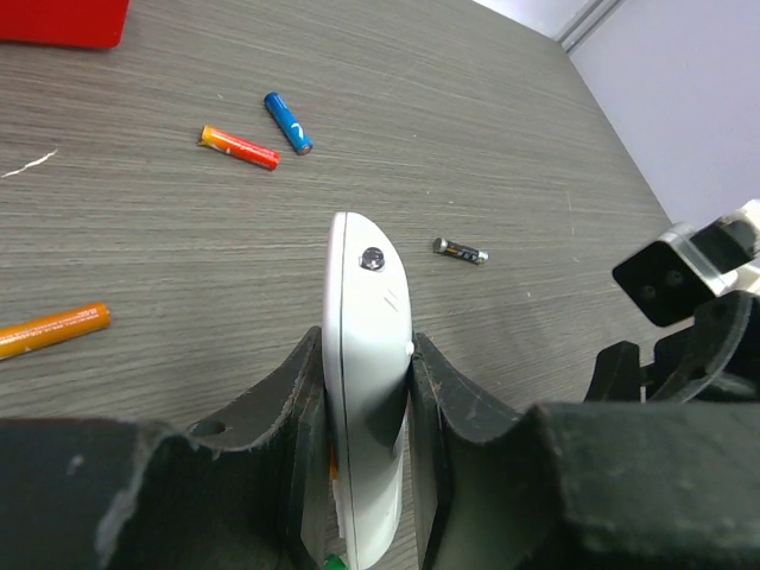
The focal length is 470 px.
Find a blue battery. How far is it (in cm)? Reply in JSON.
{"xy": [287, 122], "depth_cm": 28.4}
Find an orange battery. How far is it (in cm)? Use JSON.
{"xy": [54, 331], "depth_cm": 16.5}
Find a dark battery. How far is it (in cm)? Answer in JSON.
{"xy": [460, 251], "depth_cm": 31.6}
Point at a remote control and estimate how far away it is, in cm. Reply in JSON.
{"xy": [362, 279], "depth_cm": 9.8}
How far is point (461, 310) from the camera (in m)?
0.301
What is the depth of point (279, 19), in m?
0.344
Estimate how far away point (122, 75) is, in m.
0.244
